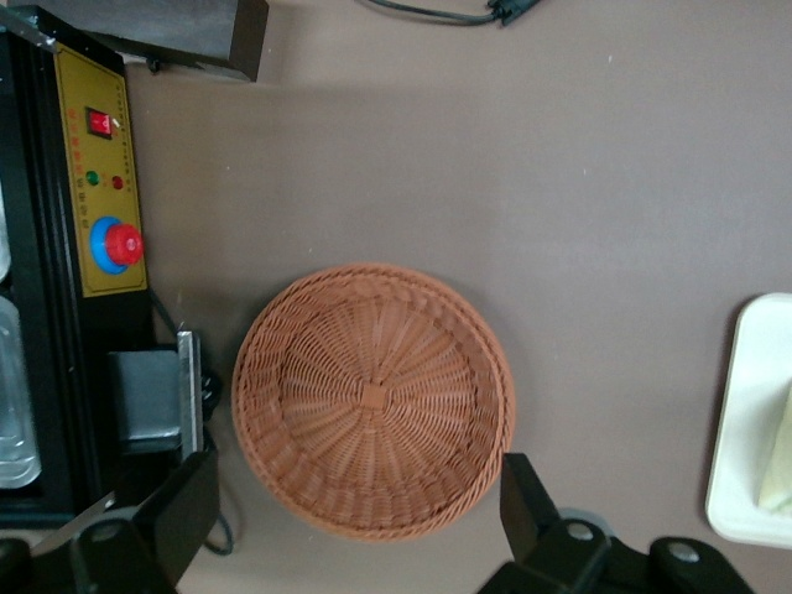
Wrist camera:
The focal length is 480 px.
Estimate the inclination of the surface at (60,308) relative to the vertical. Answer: about 57 deg
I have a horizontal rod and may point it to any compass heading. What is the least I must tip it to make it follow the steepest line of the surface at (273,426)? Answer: about 57 deg
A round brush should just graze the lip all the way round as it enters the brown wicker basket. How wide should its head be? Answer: about 27.3 centimetres
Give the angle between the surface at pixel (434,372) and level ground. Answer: about 2 deg
